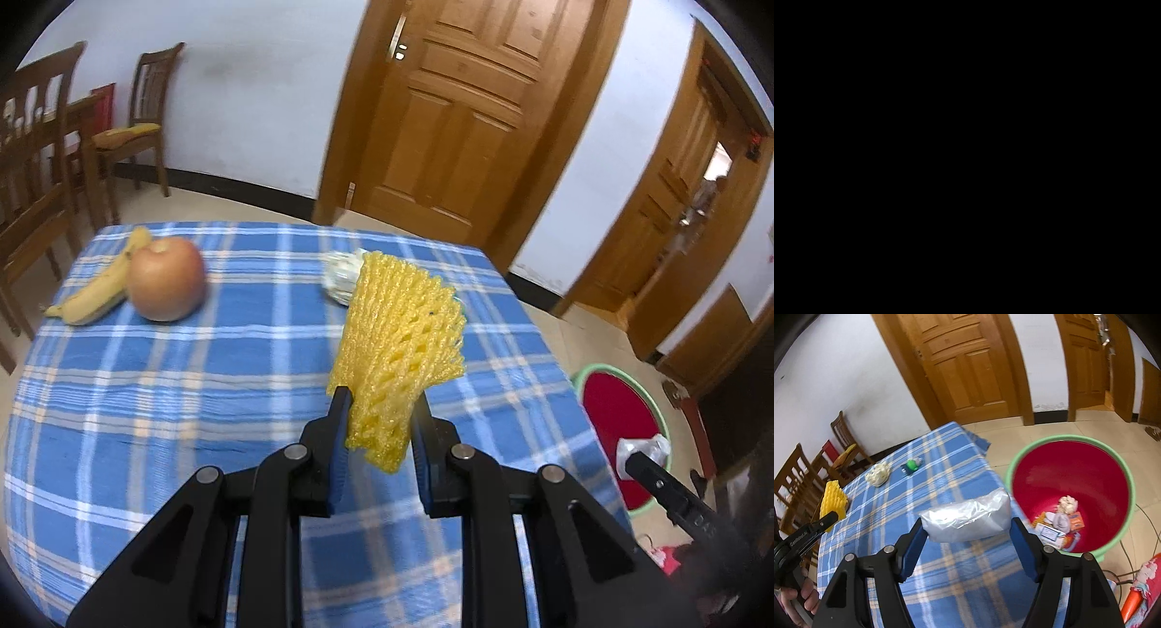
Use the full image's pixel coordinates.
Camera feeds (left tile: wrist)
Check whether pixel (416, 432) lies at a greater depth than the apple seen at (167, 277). No
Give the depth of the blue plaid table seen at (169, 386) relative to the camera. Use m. About 0.167 m
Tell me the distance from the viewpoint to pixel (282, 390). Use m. About 0.198 m
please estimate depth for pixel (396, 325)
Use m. About 0.127 m
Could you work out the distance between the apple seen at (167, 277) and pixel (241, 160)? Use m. About 1.415 m
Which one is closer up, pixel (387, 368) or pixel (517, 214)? Pixel (387, 368)
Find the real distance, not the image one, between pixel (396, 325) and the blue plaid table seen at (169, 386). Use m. About 0.168 m
